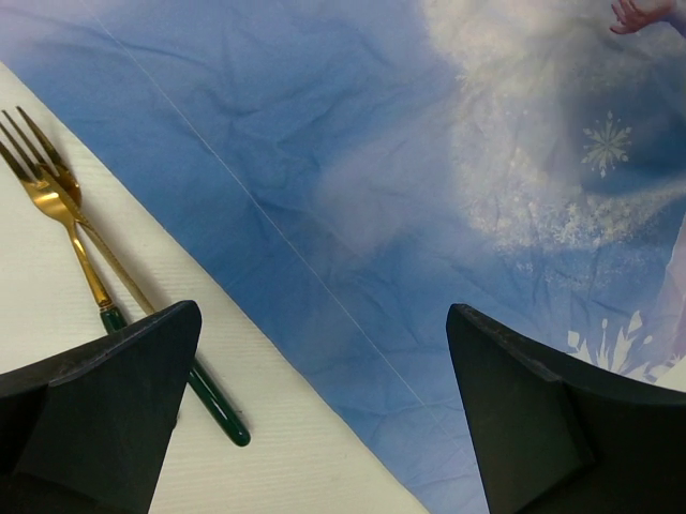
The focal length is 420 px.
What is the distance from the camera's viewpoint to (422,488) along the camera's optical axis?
1.013ft

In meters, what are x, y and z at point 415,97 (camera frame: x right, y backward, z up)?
(0.046, -0.252, 0.100)

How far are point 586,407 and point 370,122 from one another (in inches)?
8.40

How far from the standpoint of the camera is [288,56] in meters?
0.23

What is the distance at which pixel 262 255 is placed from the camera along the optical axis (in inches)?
9.82

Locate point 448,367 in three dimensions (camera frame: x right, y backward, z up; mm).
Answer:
(77, -294, -73)

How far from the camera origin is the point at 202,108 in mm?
227

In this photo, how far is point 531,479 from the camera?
0.09 m

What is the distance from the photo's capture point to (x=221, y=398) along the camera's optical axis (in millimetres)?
255

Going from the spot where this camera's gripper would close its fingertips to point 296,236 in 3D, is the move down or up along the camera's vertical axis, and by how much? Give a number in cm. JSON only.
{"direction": "up", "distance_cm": 3.4}

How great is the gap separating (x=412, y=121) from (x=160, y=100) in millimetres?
144

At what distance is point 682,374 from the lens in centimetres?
35.0

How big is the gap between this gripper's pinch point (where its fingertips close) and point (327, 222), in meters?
0.11

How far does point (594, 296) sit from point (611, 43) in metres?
0.18

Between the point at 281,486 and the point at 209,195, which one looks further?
the point at 281,486

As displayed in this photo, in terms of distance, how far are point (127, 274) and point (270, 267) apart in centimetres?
8.0

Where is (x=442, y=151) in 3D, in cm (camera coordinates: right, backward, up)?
(6.5, -26.2, 7.0)

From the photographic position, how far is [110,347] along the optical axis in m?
0.10

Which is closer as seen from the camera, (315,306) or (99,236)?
(99,236)

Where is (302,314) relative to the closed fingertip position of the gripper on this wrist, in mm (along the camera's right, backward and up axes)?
(-17, -112, -15)

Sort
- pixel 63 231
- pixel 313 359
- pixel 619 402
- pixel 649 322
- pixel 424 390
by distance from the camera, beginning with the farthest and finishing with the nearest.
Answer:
pixel 649 322, pixel 424 390, pixel 313 359, pixel 63 231, pixel 619 402

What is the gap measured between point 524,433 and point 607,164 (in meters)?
0.28

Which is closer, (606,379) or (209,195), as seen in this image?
(606,379)

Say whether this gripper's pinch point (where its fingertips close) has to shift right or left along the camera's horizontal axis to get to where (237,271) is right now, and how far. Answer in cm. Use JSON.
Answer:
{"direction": "left", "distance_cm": 5.4}

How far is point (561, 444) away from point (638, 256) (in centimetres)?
30.8

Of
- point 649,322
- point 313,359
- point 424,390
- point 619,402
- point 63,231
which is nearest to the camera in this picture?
point 619,402

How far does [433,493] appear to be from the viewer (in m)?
0.31
